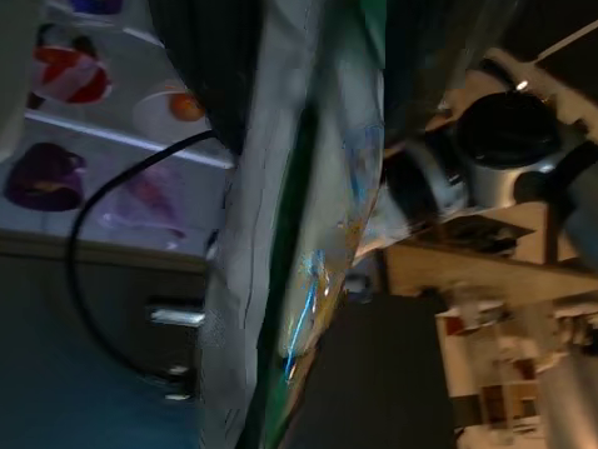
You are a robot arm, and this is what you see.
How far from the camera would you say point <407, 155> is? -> 396 mm
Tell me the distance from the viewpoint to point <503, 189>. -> 376 mm
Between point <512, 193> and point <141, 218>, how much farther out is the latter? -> 267 mm
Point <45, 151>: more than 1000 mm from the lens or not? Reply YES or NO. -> NO
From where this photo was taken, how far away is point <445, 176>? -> 386 mm
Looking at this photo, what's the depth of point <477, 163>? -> 369 mm
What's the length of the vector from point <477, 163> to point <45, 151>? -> 504 mm
